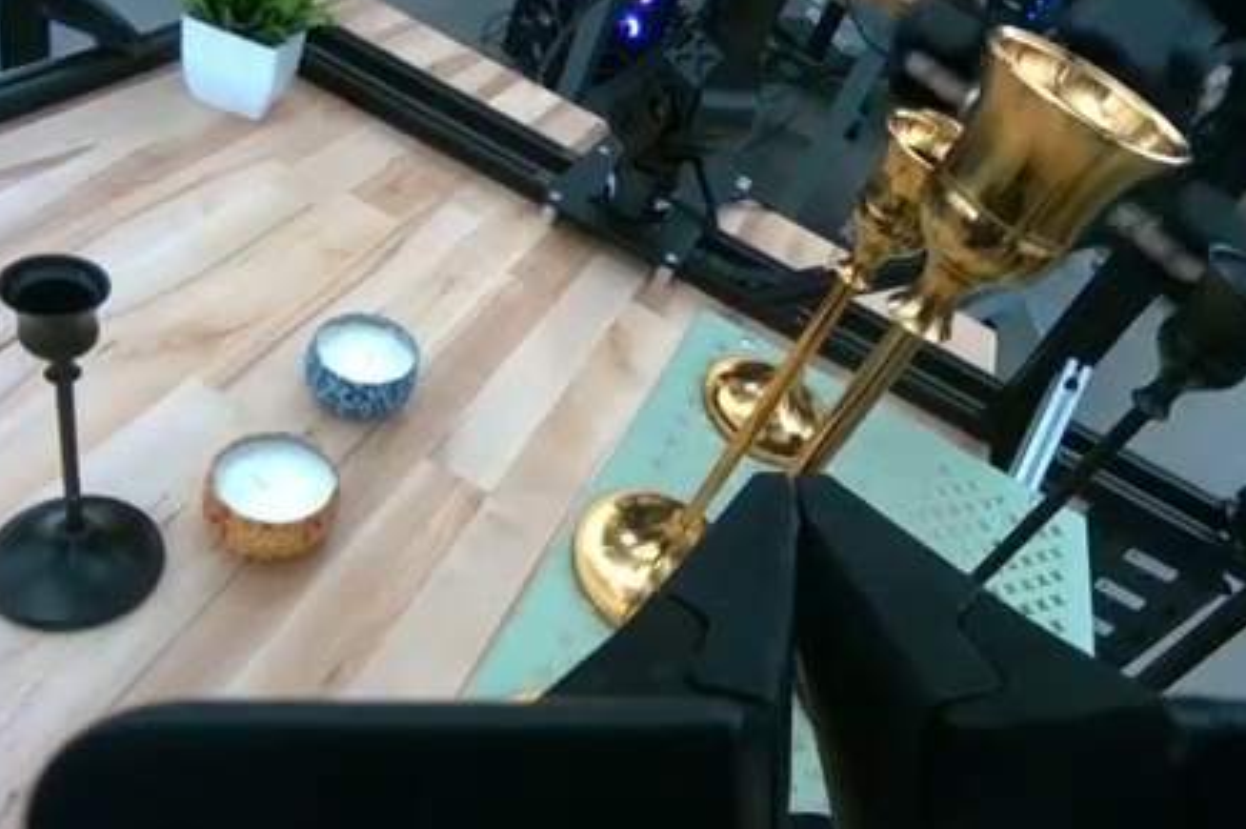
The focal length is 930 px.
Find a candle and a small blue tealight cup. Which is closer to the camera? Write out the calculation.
Candle: pixel (270, 484), depth ≈ 47.1 cm
Small blue tealight cup: pixel (358, 353), depth ≈ 55.5 cm
Depths: 47.1 < 55.5
Answer: candle
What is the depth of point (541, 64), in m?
2.858
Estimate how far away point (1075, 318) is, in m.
0.747
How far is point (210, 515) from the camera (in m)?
0.456
